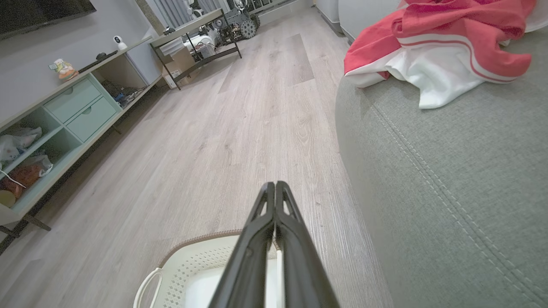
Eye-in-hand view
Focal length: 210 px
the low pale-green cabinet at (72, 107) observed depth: 133.8 cm
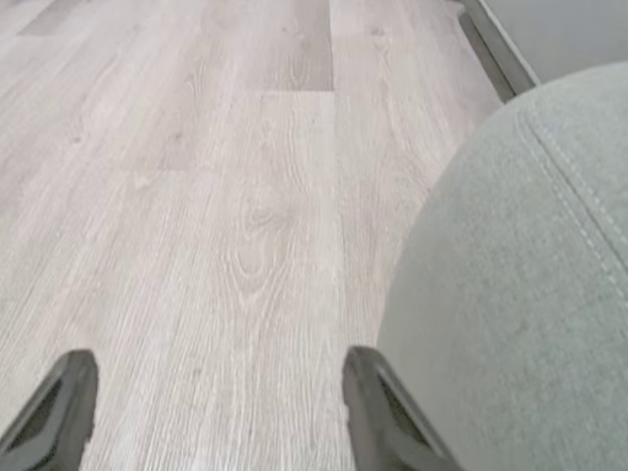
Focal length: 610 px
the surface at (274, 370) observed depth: 62.0 cm
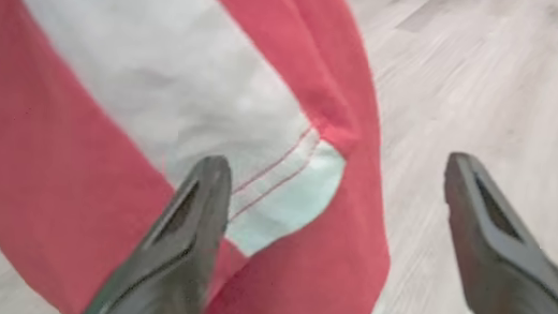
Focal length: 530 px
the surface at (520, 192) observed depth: 98.0 cm
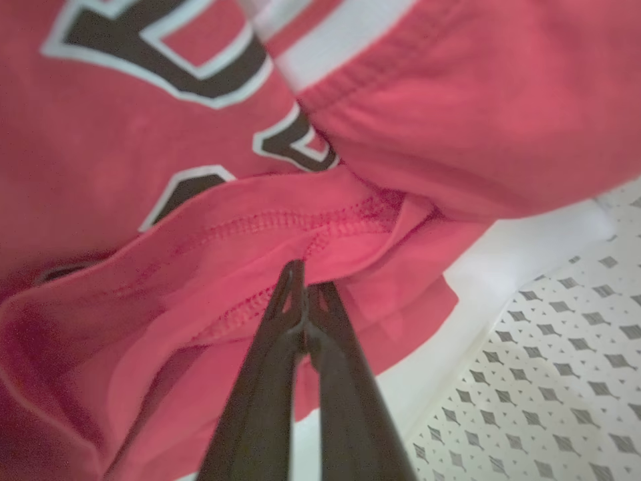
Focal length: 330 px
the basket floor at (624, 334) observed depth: 12.4 cm
